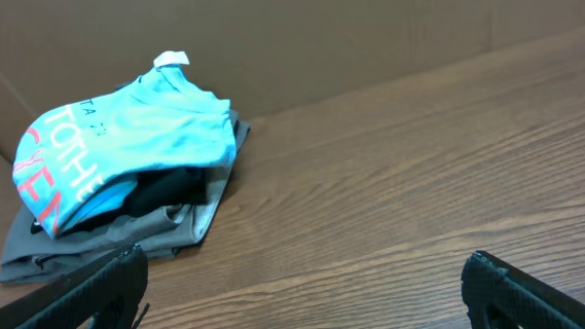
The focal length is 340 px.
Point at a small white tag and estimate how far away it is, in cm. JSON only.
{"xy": [168, 58], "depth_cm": 45.6}
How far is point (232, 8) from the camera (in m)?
0.519
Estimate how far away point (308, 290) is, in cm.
28.2
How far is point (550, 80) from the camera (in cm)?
46.4
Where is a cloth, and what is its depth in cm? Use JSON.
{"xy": [154, 126], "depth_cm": 38.7}
